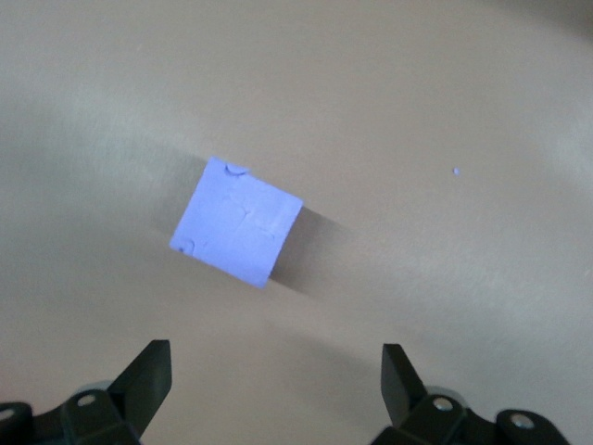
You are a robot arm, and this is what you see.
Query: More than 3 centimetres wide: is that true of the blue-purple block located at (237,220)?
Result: yes
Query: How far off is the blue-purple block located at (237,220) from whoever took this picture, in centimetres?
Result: 21.2 centimetres
